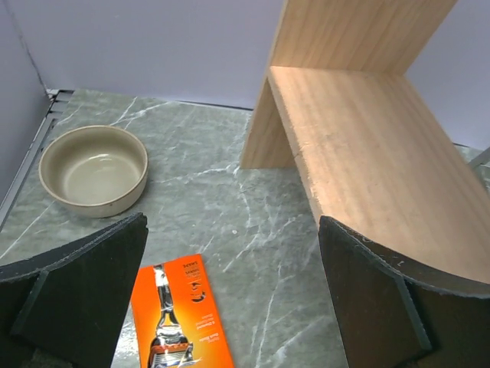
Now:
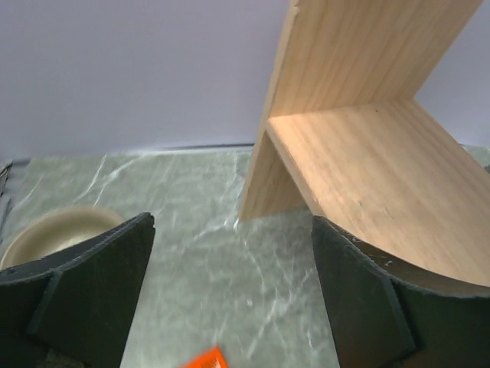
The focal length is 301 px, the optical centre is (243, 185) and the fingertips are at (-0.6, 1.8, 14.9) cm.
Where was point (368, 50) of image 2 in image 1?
[359, 19]
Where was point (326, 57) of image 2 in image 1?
[321, 18]
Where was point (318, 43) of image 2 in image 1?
[314, 3]
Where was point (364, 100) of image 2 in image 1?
[356, 66]
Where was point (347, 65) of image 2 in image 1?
[340, 29]
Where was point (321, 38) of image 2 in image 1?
[317, 0]
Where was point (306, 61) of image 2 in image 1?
[303, 18]
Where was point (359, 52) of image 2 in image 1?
[351, 19]
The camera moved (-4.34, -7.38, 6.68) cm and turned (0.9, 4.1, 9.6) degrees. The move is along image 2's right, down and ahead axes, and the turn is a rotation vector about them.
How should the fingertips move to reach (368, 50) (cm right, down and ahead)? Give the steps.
In image 1: (359, 19)
Lens distortion: small
With the camera's turn undone = (359, 19) rotated by (-0.9, -4.1, -9.6) degrees = (306, 14)
Disparity in x = 306 − 368 = -62 px
Pixels from centre = 306 − 243 = 63 px
Depth = (focal length × move right − pixels from centre × move ahead) ÷ disparity = (301 × (-4.34) − 63 × 6.68) ÷ (-62) = (-1306.34 − 420.84) ÷ (-62) = -1727.18 ÷ (-62) = 27.9 cm
Right of the camera ≈ 11.7 cm
Down from the camera ≈ -12.7 cm
Offset = (right, down, depth) − fingertips = (11.7, -12.7, 27.9) − (-0.6, 1.8, 14.9) = (12.3, -14.5, 13.0) cm
Between the fingers? no
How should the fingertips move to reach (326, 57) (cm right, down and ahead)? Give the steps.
In image 1: (321, 18)
Lens distortion: small
With the camera's turn undone = (321, 18) rotated by (-0.9, -4.1, -9.6) degrees = (270, 18)
Disparity in x = 270 − 326 = -56 px
Pixels from centre = 270 − 243 = 27 px
Depth = (focal length × move right − pixels from centre × move ahead) ÷ disparity = (301 × (-4.34) − 27 × 6.68) ÷ (-56) = (-1306.34 − 180.36) ÷ (-56) = -1486.7 ÷ (-56) = 26.5 cm
Right of the camera = (x − centre x) × depth ÷ focal length = (326 − 243) × 26.5 ÷ 301 = 7.3 cm
Down from the camera = (y − centre y) × depth ÷ focal length = (57 − 185) × 26.5 ÷ 301 = -11.3 cm
Offset = (right, down, depth) − fingertips = (7.3, -11.3, 26.5) − (-0.6, 1.8, 14.9) = (7.9, -13.1, 11.6) cm
Between the fingers? no
